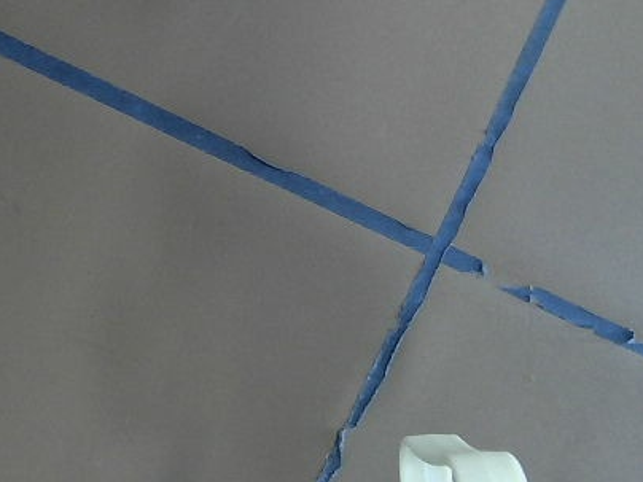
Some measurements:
how far away is the spot at pixel (288, 242) from the camera in this shot
(A) 37 centimetres (B) 77 centimetres (C) 159 centimetres
A
Give me the depth of the spot at pixel (307, 134).
(A) 37 centimetres (B) 73 centimetres
A
Find the real distance, not the image one, between the spot at pixel (344, 260) and the spot at pixel (153, 385).
(A) 12 centimetres (B) 3 centimetres (C) 6 centimetres
A
Give an estimate of the distance between the spot at pixel (406, 50) and the spot at pixel (639, 287).
(A) 18 centimetres (B) 76 centimetres (C) 156 centimetres (D) 37 centimetres
A
What is the distance between the camera and the spot at pixel (406, 50)?
(A) 37 centimetres (B) 23 centimetres
A
Can you tell how far the spot at pixel (83, 287) is from the camera?
(A) 87 centimetres (B) 55 centimetres (C) 35 centimetres
C
The spot at pixel (639, 287) — depth?
(A) 68 centimetres (B) 25 centimetres (C) 41 centimetres (D) 15 centimetres
C
Between the spot at pixel (307, 134) and the spot at pixel (83, 287), how far is it?
(A) 13 centimetres (B) 3 centimetres (C) 7 centimetres
A
